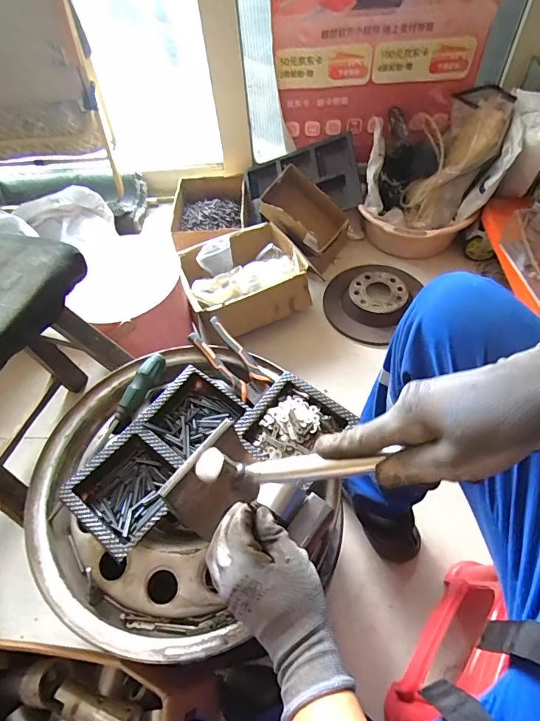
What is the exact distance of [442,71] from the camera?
3.478 feet

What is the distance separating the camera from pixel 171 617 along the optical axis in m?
0.457

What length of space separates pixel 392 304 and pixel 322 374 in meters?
0.251

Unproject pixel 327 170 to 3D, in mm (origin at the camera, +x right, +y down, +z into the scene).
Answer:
(165, -543, 1190)

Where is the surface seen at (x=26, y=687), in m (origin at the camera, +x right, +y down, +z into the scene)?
(-0.280, 0.374, 0.478)

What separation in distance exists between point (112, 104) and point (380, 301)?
95.6 cm

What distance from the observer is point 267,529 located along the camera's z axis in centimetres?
38.4

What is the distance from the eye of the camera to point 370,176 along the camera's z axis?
108.4 centimetres

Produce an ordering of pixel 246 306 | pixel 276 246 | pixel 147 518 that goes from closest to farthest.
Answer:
pixel 147 518 → pixel 246 306 → pixel 276 246

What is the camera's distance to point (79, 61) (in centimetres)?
95.1

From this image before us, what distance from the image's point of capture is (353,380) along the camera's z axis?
97.1cm

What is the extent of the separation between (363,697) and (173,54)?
1429mm

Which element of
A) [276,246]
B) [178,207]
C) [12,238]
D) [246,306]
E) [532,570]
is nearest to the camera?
[532,570]

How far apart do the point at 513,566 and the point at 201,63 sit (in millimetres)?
1241

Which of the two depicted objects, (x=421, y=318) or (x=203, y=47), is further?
(x=203, y=47)

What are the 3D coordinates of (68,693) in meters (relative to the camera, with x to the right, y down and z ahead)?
(-0.226, 0.374, 0.469)

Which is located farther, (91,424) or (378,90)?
(378,90)

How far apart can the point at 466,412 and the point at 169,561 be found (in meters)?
0.367

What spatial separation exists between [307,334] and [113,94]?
88.7cm

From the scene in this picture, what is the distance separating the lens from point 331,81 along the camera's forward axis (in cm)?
109.2

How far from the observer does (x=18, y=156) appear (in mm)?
1159

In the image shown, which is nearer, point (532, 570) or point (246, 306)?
point (532, 570)

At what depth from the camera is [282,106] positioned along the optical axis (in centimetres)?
115.3
